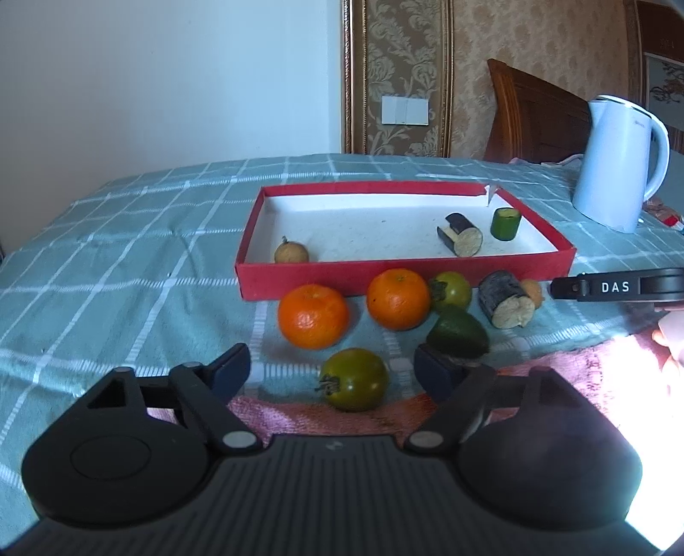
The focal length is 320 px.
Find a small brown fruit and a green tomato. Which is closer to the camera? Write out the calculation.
Small brown fruit: pixel (290, 252), depth ~ 25.5 cm
Green tomato: pixel (352, 379), depth ~ 14.7 cm
Compare the depths: 14.7 < 25.5
Closer: green tomato
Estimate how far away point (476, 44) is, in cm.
89.0
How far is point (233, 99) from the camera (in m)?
0.783
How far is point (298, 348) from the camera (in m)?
0.199
